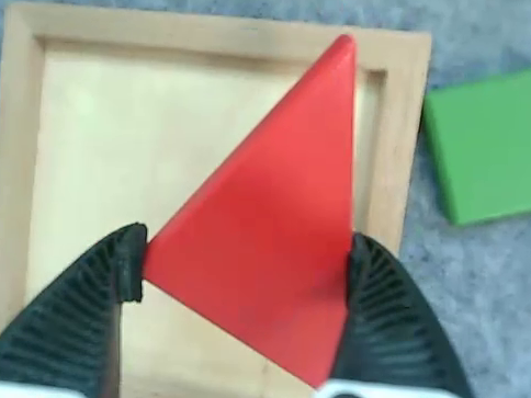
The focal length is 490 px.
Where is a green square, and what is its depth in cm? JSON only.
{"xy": [489, 126], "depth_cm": 12.3}
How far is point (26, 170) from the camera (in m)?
0.154
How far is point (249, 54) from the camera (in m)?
0.135
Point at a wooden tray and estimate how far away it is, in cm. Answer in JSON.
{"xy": [123, 104], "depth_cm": 14.9}
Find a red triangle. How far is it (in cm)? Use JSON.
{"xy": [252, 252], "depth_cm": 10.9}
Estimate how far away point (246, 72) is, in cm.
14.0
